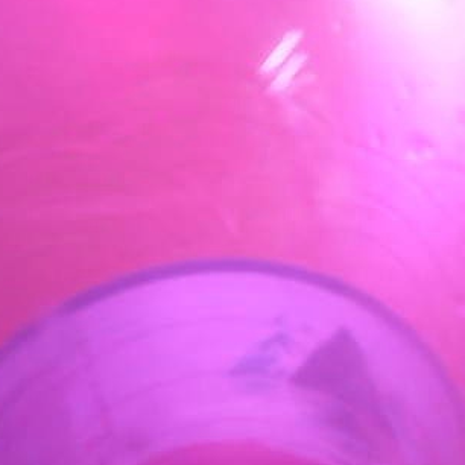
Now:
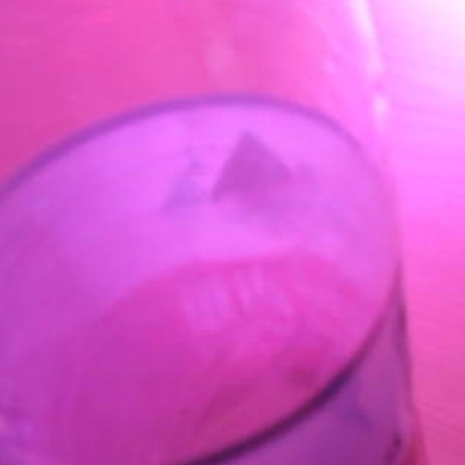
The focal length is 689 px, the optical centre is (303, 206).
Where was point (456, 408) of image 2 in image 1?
out of view
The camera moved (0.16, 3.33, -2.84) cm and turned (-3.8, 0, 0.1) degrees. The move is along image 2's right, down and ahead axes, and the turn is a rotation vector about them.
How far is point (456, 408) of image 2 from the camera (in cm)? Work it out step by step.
Match in image 1: out of view, so can't triangulate
Estimated depth ≈ 20.4 cm
